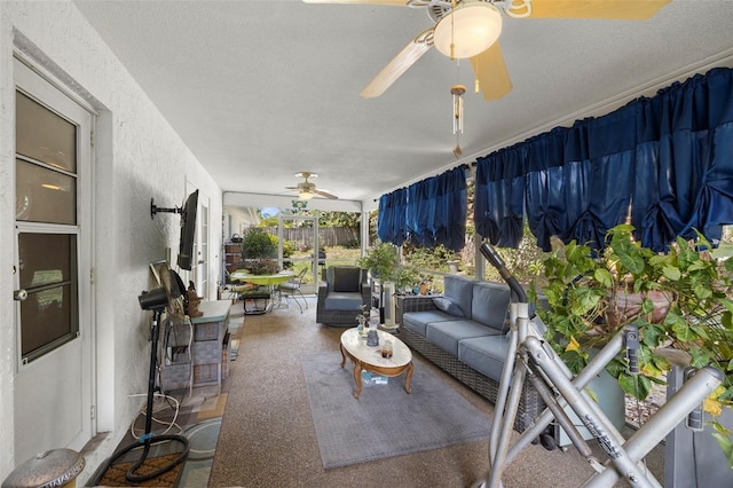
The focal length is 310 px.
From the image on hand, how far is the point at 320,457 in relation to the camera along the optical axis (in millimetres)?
1879

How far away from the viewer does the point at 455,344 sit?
9.36 feet

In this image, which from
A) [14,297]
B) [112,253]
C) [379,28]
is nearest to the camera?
[14,297]

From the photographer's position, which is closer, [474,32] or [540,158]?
[474,32]

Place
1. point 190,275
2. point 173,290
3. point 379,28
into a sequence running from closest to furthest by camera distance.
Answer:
point 379,28 < point 173,290 < point 190,275

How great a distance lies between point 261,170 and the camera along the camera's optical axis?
4.65m

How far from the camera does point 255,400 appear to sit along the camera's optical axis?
2514mm

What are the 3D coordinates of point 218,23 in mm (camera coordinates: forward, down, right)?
(1535, -1103, -742)

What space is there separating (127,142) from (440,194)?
11.5ft

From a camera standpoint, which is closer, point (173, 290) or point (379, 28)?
point (379, 28)

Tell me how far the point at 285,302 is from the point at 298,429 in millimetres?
4314

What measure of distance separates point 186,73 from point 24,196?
1.16m

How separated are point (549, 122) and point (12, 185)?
3.50 meters

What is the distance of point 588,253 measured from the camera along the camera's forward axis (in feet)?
3.92

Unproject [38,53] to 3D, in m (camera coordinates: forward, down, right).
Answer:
(1.30, -0.81, -1.39)

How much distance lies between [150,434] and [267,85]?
2406 mm

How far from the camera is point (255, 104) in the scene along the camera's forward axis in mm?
2449

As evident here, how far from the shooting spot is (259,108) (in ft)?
8.25

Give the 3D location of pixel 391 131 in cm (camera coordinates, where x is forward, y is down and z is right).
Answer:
(303, -112, 24)

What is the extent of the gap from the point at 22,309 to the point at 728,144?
11.7 feet

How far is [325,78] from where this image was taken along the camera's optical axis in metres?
2.04

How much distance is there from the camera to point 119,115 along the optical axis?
1.95 meters

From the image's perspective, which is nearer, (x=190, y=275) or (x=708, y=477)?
(x=708, y=477)
